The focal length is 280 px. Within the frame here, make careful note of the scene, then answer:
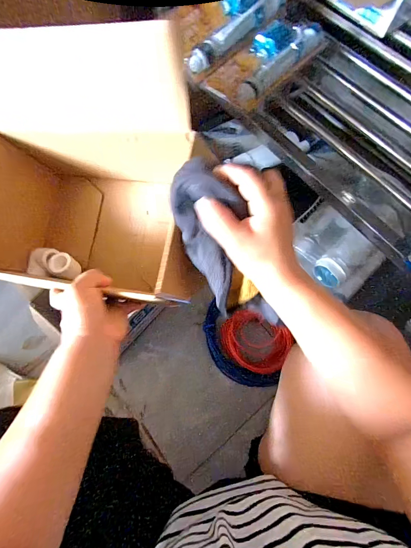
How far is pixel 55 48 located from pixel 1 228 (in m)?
0.294

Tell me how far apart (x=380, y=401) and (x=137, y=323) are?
58.3 centimetres

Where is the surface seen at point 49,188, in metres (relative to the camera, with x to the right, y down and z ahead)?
(-0.267, -0.145, 0.476)

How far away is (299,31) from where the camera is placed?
54.9 cm

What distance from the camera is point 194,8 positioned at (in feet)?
1.669

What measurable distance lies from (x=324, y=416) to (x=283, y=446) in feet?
0.227

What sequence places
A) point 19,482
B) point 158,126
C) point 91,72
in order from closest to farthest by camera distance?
point 19,482
point 91,72
point 158,126

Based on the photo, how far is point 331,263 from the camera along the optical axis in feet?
2.099

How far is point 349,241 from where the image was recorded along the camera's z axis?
0.638m

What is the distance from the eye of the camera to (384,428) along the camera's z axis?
26.0 centimetres

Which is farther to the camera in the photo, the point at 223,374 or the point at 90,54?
the point at 223,374

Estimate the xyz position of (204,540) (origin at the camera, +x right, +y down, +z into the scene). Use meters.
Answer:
(-0.001, 0.222, 0.233)

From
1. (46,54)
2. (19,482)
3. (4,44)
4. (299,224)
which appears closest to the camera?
(19,482)

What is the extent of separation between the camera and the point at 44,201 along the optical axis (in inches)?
18.82

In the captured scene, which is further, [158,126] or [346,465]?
[158,126]

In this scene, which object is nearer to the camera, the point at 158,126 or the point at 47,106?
the point at 47,106

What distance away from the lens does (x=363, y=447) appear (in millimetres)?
306

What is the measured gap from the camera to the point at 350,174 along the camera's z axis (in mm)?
589

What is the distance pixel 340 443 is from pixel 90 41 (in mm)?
686

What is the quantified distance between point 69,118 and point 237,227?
41.5cm

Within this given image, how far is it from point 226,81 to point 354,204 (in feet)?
1.173

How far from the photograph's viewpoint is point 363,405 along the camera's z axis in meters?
0.271

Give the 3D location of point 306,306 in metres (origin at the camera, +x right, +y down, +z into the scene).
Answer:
(0.094, 0.030, 0.261)
